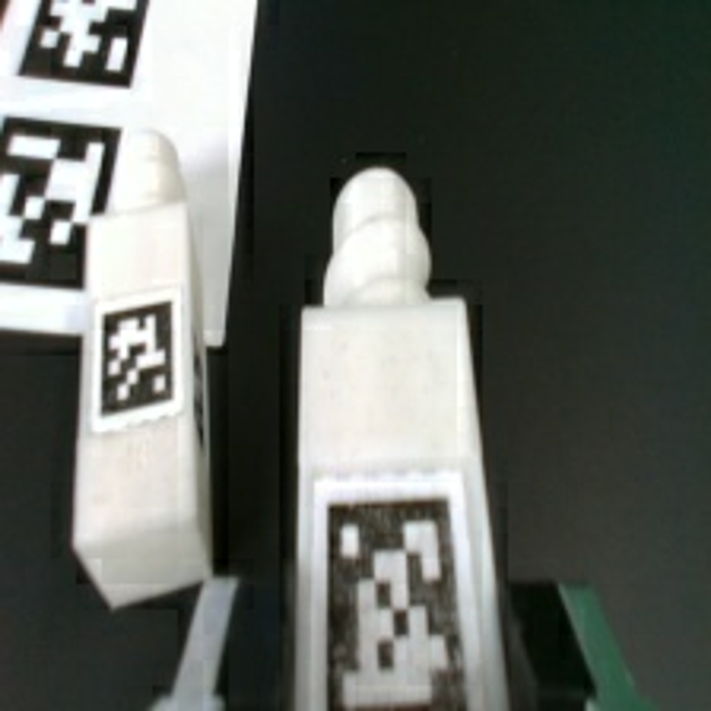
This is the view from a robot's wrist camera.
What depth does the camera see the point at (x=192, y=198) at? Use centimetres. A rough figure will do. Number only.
20
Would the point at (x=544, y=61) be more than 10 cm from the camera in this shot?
yes
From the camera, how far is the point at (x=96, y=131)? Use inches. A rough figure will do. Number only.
8
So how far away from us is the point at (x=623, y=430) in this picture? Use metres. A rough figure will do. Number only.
0.18
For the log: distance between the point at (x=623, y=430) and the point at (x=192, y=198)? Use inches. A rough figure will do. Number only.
7
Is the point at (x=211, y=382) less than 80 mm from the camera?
no
